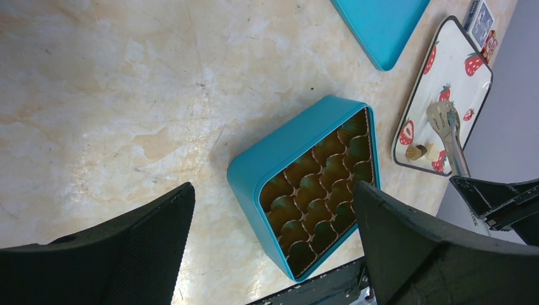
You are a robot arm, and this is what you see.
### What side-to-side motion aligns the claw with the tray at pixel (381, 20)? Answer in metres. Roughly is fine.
0.15 m to the right, roughly.

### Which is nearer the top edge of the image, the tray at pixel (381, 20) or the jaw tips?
The tray at pixel (381, 20) is closer to the top edge than the jaw tips.

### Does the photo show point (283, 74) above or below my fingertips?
In the photo, point (283, 74) is above the fingertips.

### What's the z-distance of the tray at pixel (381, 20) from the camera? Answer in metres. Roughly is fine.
Roughly 0.37 m.

